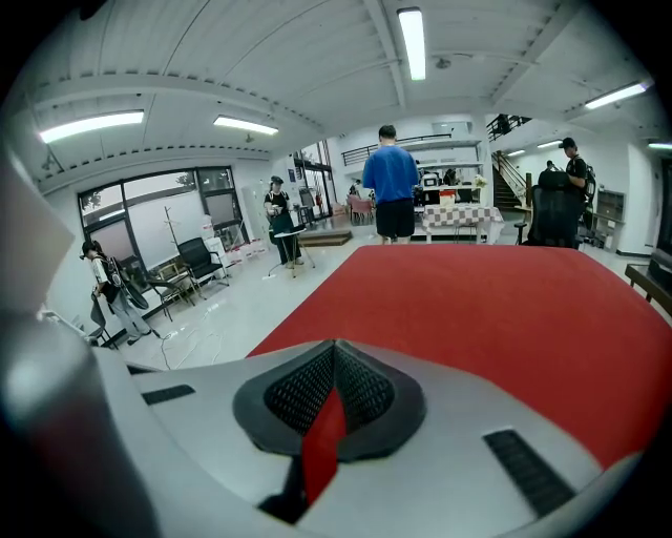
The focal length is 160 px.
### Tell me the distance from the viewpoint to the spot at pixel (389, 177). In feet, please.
4.3 feet.

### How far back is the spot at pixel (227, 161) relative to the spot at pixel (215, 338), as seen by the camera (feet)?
5.9 feet.

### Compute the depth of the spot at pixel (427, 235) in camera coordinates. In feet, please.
5.5 feet.

